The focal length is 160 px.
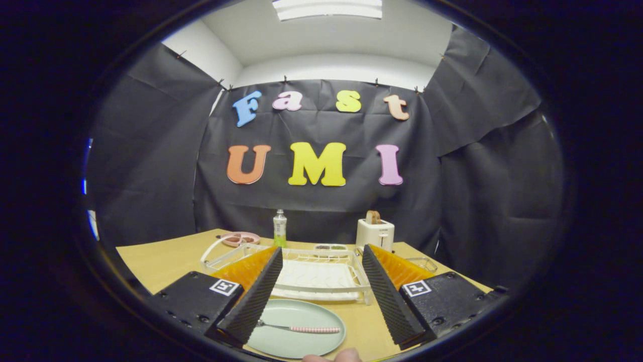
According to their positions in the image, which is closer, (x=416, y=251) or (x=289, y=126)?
(x=416, y=251)

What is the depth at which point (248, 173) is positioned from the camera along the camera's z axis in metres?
0.958

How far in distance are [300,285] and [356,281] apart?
15.8cm

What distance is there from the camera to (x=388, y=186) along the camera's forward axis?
98.6 centimetres

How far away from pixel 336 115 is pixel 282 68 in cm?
92.3

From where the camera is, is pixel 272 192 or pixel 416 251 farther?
pixel 272 192

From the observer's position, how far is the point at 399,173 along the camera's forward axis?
0.996m

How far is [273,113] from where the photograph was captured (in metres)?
1.022

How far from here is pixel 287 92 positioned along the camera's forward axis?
1046mm

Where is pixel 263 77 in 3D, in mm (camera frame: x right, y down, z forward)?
(-596, -1177, 1106)

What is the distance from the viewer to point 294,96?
41.04 inches

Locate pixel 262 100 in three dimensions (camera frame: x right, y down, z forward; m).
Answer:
(-0.494, -0.756, 1.028)

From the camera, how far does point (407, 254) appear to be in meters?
0.580

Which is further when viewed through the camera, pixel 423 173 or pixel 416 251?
pixel 423 173

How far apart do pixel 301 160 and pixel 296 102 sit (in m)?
0.530

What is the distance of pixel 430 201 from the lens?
0.949 m

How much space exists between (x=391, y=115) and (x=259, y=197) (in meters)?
1.149
